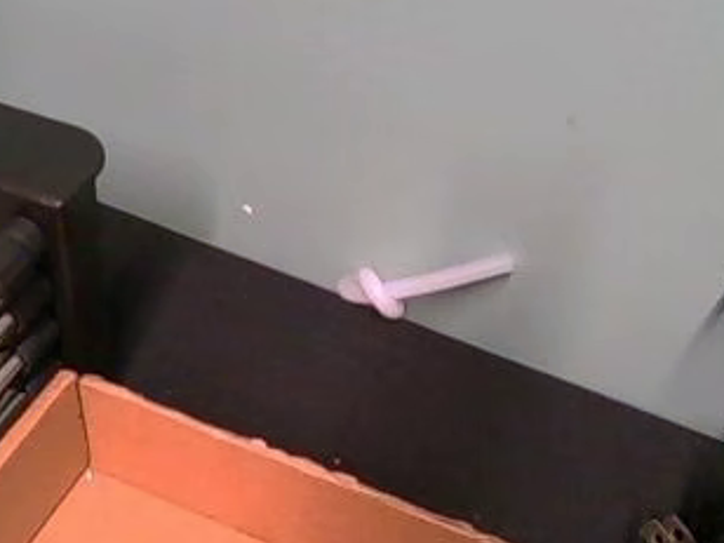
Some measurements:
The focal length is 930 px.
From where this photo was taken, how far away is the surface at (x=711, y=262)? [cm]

28.3 cm

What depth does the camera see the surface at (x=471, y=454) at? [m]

0.291 m

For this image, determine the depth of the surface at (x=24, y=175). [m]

0.228 m

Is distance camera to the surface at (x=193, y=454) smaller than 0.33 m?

Yes

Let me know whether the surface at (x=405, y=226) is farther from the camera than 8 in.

Yes

